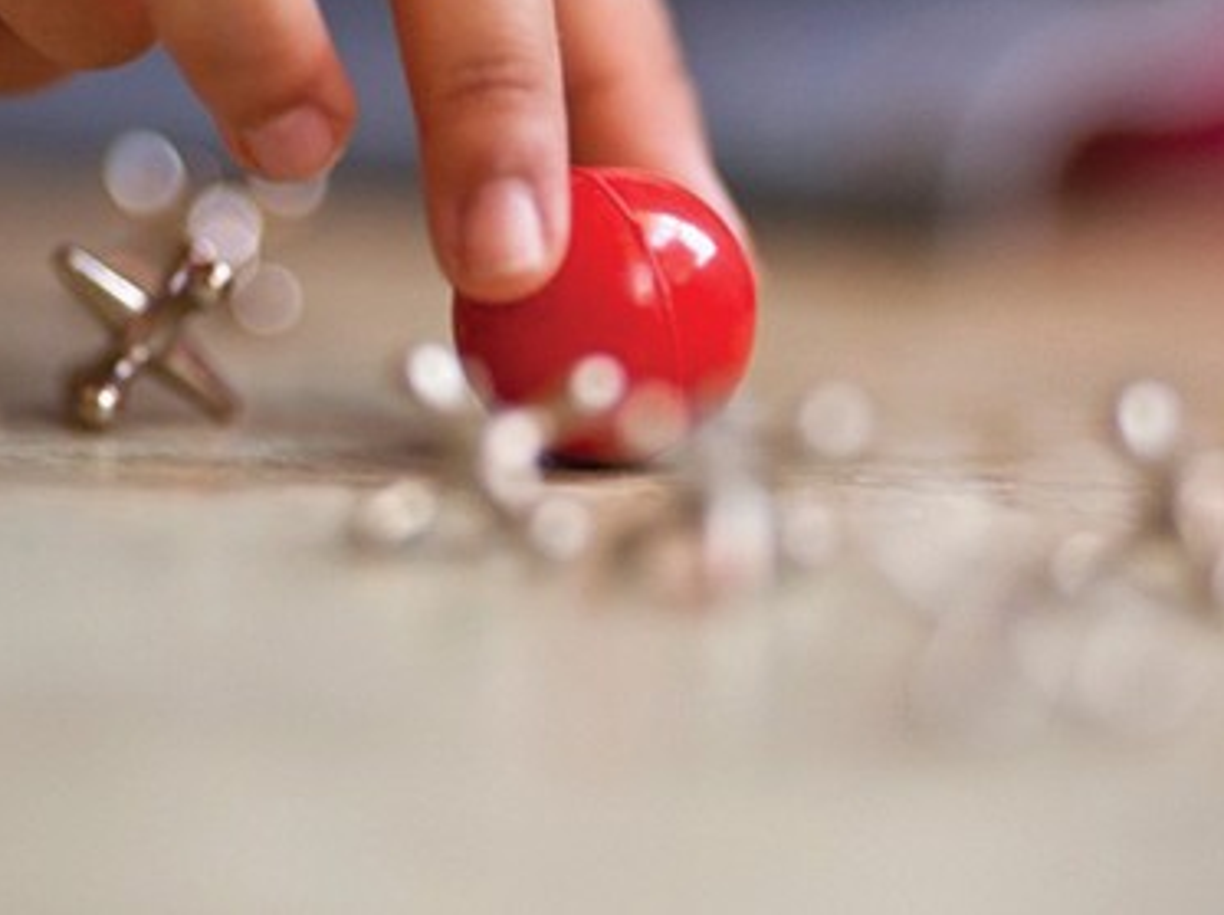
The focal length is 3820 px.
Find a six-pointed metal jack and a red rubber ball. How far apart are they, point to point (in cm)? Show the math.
Six-pointed metal jack: at (487, 460), depth: about 29.5 cm
Red rubber ball: at (625, 303), depth: about 30.4 cm
Gap in the image plane: about 1.6 cm
Depth gap = 30.4 - 29.5 = 0.9 cm
Distance = sqrt(gap in the image plane^2 + depth gap^2) = sqrt(1.6^2 + 0.9^2) = 1.8 cm
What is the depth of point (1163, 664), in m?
0.264
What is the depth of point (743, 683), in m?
0.259
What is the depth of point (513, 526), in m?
0.289
